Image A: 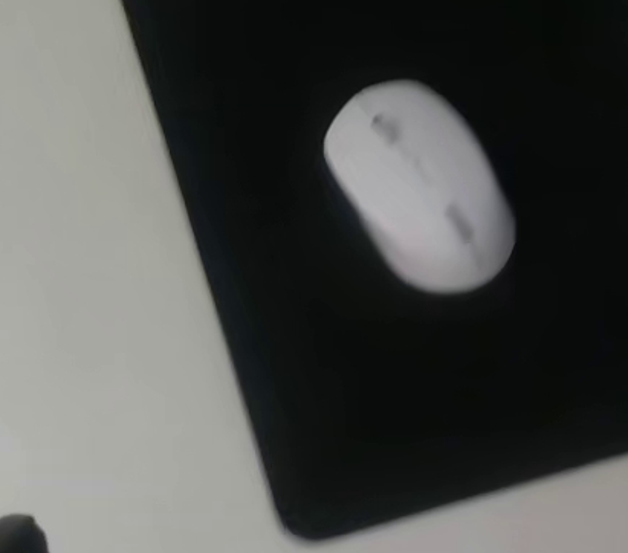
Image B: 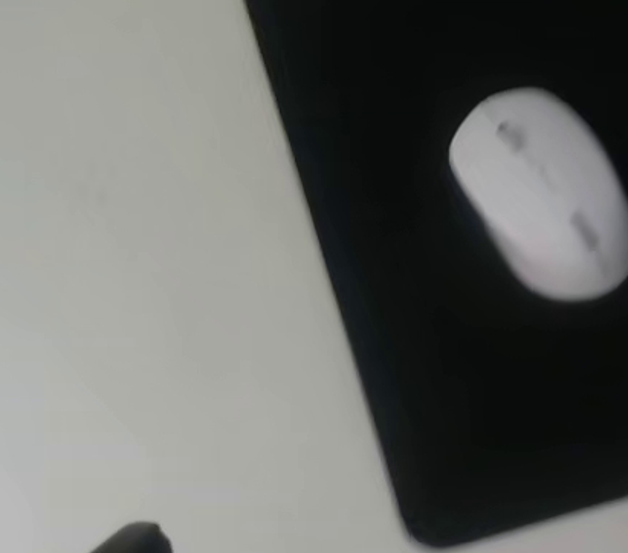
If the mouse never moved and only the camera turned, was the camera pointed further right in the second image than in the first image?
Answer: no
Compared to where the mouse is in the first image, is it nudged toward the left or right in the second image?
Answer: right
